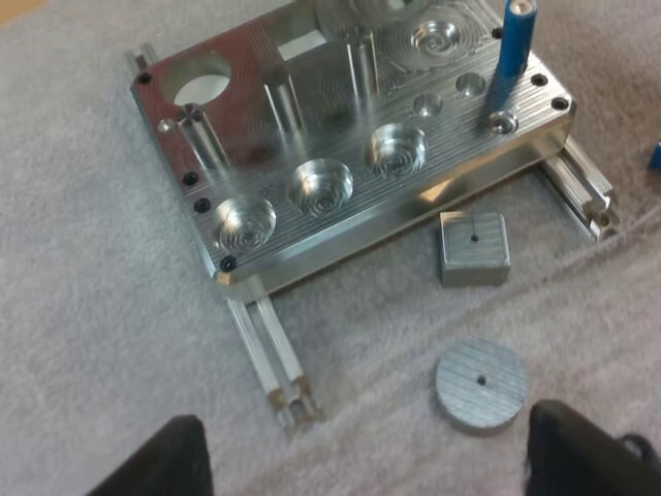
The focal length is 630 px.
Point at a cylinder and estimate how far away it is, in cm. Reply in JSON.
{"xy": [520, 47], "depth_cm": 38.0}
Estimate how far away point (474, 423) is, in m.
0.338
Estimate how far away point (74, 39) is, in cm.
54.5
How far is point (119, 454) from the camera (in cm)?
38.1
